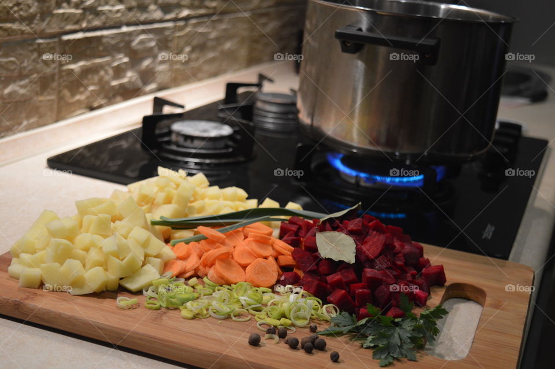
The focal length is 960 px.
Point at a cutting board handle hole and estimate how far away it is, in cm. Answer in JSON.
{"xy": [458, 321], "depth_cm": 78.1}
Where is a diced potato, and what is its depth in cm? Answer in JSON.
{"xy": [140, 278], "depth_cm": 74.9}
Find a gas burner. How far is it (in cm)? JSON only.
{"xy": [379, 172], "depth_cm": 99.6}
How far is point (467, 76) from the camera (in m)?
0.91
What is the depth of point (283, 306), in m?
0.74
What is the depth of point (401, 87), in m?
0.90
